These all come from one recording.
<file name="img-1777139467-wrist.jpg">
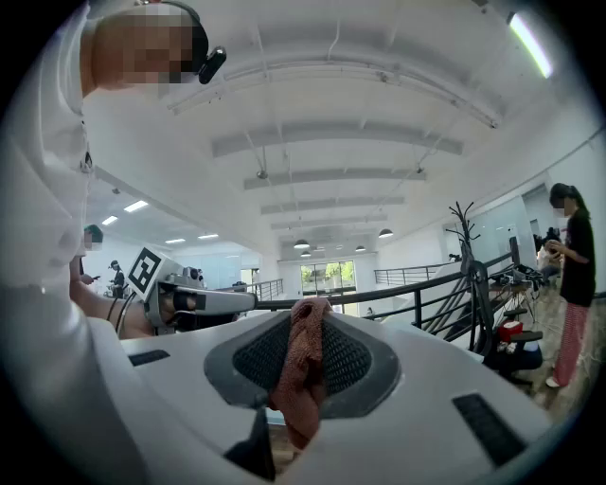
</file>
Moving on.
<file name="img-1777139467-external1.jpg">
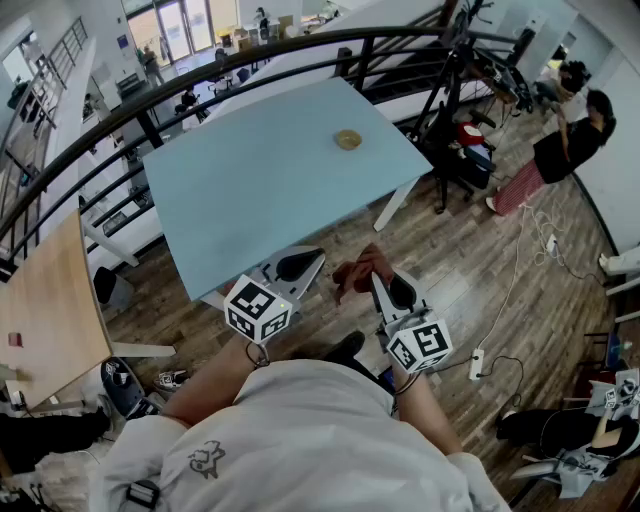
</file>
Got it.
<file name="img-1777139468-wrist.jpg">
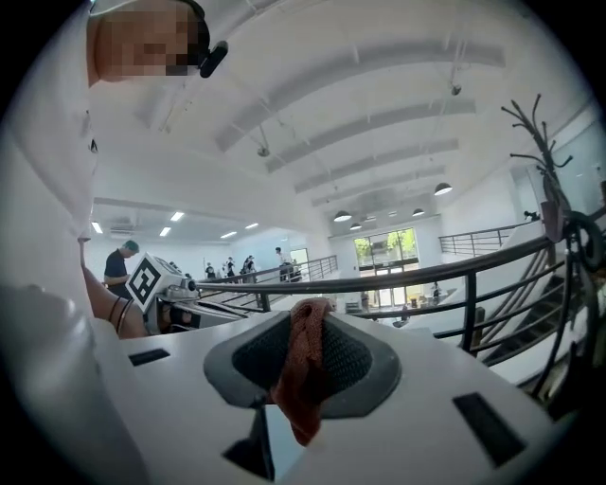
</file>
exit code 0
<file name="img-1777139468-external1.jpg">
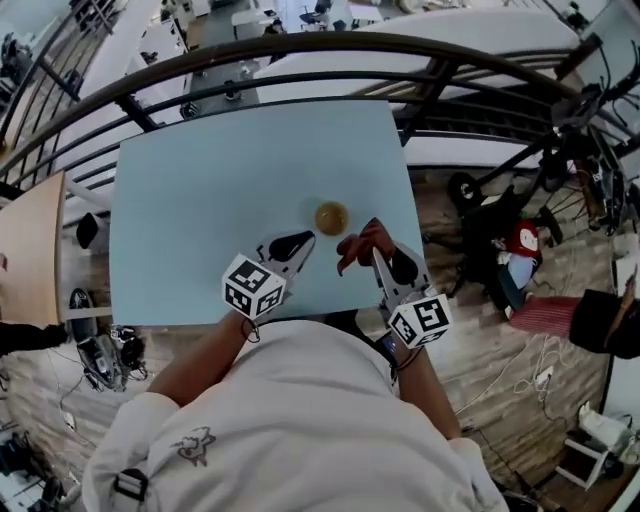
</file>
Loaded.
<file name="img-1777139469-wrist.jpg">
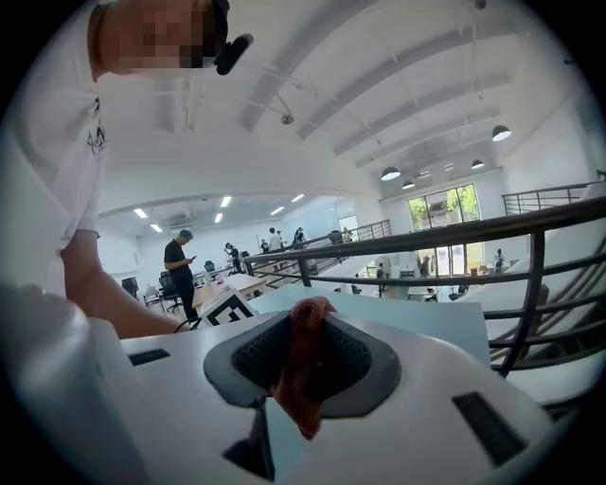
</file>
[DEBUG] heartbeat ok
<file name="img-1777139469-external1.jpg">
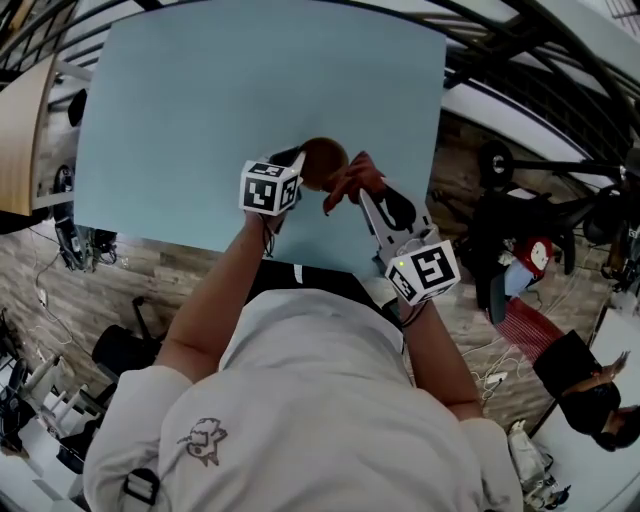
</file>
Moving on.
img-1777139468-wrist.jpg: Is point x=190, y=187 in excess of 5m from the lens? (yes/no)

No

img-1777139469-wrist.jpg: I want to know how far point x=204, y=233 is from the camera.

5.44m

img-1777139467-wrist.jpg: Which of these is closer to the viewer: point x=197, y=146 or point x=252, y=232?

Point x=197, y=146

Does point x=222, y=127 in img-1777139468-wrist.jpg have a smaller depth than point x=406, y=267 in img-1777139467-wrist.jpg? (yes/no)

Yes

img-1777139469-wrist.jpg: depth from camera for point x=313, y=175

3.71m

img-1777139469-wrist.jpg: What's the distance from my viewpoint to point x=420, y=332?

0.33m

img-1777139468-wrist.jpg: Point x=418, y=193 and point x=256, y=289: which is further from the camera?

Point x=418, y=193

